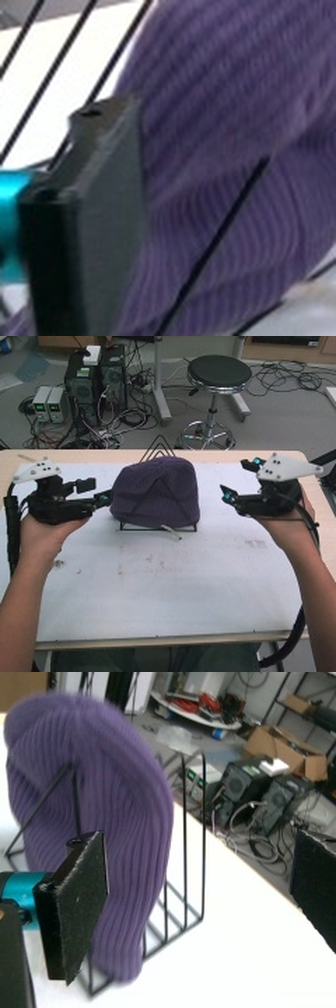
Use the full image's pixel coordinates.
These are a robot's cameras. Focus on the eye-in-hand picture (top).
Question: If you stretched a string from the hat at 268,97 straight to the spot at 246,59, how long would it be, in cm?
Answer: 1.3 cm.

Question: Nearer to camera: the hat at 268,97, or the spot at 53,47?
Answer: The hat at 268,97.

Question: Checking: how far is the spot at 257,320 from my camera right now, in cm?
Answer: 32.1 cm.

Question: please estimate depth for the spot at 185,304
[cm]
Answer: 26.0 cm.

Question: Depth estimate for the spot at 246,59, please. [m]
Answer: 0.153 m.

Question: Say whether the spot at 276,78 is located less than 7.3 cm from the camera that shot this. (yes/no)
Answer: No.

